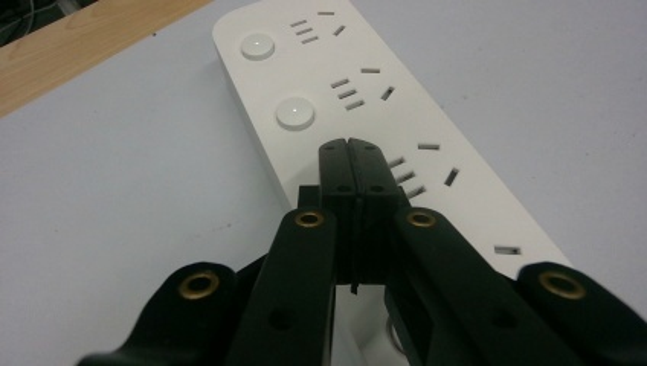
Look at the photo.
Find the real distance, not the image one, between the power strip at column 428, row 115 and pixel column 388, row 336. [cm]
Best guess: 8.2 centimetres.
